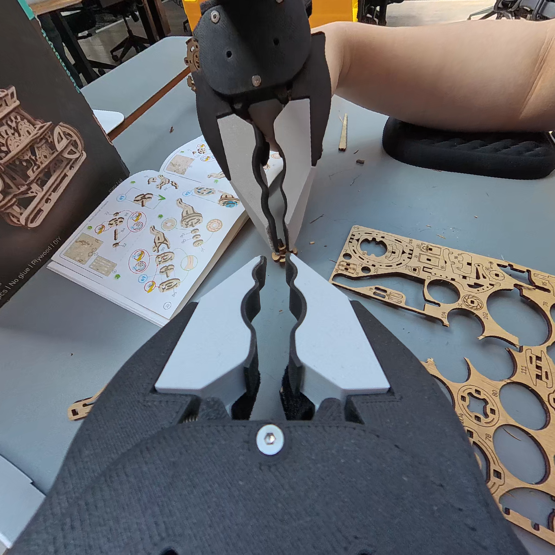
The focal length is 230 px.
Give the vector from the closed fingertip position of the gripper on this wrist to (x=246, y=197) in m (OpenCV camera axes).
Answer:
(-0.023, -0.046, 0.022)

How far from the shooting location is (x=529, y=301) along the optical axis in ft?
0.569

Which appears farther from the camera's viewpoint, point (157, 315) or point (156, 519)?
point (157, 315)

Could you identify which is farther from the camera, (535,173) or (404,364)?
(535,173)

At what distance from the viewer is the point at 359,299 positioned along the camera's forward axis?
0.185 meters

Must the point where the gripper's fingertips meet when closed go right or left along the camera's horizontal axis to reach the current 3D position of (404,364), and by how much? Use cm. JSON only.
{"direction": "right", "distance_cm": 3.9}

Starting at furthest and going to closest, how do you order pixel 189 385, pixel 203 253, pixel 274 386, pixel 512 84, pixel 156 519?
pixel 512 84 > pixel 203 253 > pixel 274 386 > pixel 189 385 > pixel 156 519

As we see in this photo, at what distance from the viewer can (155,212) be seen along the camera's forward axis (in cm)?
22.6

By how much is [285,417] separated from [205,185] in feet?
0.789

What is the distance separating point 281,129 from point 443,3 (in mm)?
5819

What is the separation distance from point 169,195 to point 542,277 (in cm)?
32.7

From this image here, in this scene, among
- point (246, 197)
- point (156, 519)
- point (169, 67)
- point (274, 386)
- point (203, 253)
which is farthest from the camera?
point (169, 67)

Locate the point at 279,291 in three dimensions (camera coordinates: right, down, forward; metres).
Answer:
(0.002, 0.012, 0.191)

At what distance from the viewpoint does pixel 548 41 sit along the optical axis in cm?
21.8

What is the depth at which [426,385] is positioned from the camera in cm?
6.4

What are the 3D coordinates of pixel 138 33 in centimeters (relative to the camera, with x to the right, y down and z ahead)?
(-167.0, -292.0, 278.9)

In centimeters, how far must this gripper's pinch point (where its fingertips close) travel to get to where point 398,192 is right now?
18.2

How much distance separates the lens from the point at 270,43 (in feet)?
0.467

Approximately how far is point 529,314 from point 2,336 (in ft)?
1.296

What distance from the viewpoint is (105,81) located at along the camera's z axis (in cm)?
45.4

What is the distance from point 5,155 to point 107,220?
0.074 metres

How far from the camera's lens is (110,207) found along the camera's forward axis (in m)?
0.233

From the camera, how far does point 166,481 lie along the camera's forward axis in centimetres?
4.5

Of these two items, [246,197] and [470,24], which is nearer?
[246,197]

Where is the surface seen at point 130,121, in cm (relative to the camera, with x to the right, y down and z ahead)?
(-23.0, -24.4, 36.4)

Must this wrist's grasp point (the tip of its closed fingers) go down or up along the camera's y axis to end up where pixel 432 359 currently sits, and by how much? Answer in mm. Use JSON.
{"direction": "down", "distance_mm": 69}

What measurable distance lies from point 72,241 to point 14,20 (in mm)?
155
